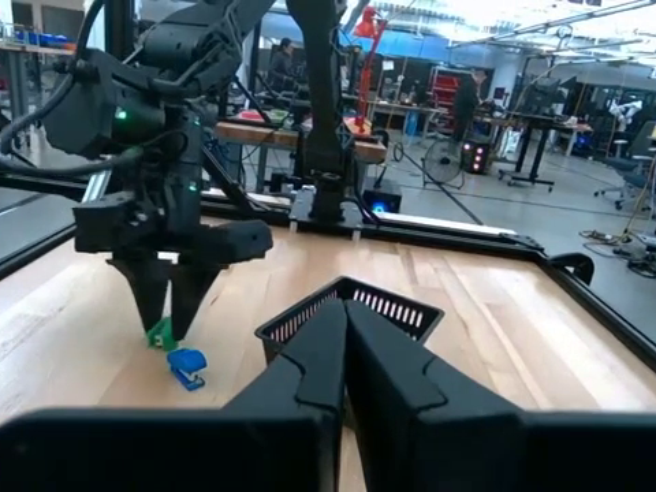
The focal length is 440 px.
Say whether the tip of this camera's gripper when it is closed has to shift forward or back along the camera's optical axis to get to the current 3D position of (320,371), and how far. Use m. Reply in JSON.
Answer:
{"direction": "back", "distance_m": 0.041}

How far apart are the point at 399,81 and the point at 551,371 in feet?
13.642

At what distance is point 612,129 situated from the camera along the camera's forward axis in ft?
15.057

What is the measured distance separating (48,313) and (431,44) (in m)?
4.712

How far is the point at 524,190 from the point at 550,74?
117.6 centimetres

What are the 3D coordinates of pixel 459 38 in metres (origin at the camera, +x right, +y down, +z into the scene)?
(1.292, -2.041, 4.415)

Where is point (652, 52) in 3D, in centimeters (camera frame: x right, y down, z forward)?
(303.7, -181.4, 428.2)

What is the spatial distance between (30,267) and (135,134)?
290 mm

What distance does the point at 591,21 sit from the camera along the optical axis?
14.143 feet

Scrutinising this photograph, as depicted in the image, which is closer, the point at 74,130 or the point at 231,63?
the point at 74,130

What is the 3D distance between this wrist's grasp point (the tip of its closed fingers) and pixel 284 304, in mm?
403

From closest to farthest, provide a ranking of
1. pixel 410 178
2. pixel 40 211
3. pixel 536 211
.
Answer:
1. pixel 40 211
2. pixel 536 211
3. pixel 410 178

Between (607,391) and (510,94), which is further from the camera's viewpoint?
(510,94)

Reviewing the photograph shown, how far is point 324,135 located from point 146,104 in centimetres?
38.1

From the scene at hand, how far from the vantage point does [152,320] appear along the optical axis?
38.6 cm

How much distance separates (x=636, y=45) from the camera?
169.89 inches

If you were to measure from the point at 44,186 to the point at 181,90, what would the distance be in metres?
0.560

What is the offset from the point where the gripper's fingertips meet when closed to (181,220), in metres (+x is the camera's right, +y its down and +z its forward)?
(-0.126, -0.039, 0.250)

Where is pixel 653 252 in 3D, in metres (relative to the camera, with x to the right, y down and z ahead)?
(2.404, 0.045, 3.378)

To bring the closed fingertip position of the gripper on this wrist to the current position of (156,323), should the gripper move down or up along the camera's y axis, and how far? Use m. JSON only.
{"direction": "down", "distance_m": 0.051}

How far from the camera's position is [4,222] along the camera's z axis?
248.1cm

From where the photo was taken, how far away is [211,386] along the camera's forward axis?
0.356 meters

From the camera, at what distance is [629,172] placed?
4.277 m

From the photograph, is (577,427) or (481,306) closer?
(577,427)

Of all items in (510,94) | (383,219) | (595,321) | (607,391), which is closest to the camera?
(607,391)

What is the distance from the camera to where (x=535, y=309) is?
1.955ft

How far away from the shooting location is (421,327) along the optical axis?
0.419m
